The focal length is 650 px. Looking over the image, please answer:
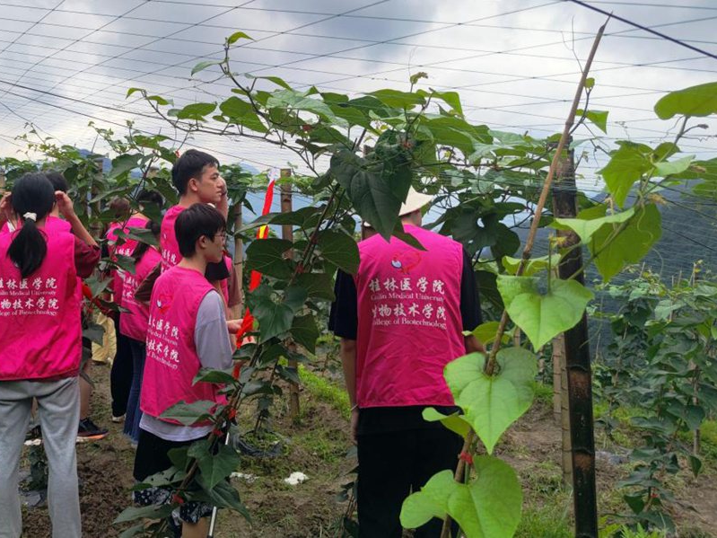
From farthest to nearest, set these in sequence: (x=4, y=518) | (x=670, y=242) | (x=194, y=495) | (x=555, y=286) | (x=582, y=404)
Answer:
(x=670, y=242) > (x=4, y=518) > (x=194, y=495) > (x=582, y=404) > (x=555, y=286)

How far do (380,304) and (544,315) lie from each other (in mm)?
1297

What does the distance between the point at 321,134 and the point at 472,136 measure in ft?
1.35

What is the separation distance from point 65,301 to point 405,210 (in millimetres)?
1423

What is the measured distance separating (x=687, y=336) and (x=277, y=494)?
223 centimetres

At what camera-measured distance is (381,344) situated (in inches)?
83.1

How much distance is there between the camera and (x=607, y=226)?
3.12 feet

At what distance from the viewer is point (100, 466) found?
3.57m

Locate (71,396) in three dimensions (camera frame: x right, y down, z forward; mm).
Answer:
(-1140, 506, 2577)

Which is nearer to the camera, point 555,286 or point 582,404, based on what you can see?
point 555,286

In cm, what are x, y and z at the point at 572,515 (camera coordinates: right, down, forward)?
(111, 129, 338)

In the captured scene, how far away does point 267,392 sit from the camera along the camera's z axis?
1879 millimetres

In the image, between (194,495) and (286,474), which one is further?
(286,474)

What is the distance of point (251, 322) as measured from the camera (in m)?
2.36

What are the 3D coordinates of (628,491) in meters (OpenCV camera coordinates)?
(1.60, 1.32, 3.84)

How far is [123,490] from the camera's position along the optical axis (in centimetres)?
329

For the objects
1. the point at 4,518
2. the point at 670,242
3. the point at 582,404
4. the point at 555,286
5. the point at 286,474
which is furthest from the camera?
the point at 670,242

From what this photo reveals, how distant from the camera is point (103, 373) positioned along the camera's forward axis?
18.7ft

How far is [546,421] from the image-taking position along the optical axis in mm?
5476

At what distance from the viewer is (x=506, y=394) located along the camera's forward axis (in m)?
0.86

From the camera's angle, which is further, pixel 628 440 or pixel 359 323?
pixel 628 440

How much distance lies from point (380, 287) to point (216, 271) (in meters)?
0.88

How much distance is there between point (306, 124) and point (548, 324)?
0.92 m
